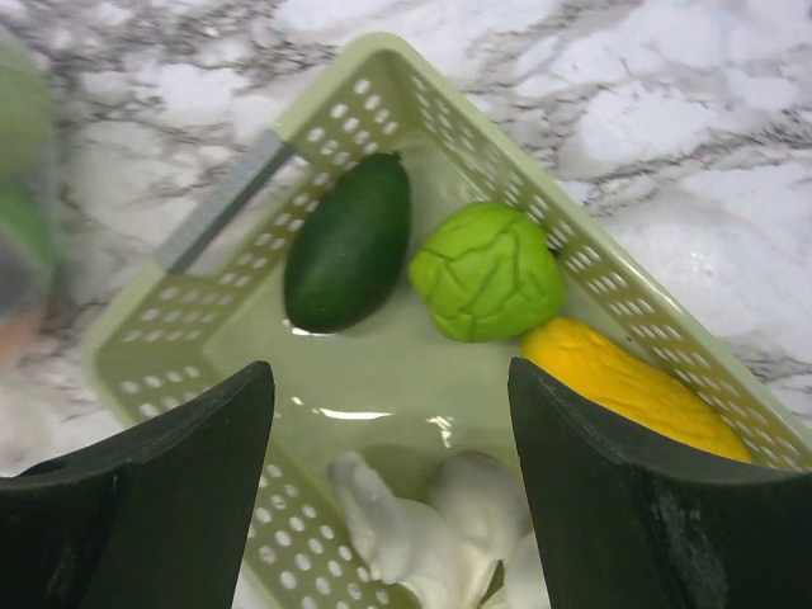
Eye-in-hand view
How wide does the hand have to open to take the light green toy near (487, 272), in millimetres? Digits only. 60
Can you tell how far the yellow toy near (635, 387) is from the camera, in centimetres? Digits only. 22.3
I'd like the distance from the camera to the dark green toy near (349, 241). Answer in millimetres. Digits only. 236
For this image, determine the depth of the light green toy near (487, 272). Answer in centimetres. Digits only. 21.1
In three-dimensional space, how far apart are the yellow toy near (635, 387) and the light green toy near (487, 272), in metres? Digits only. 0.086
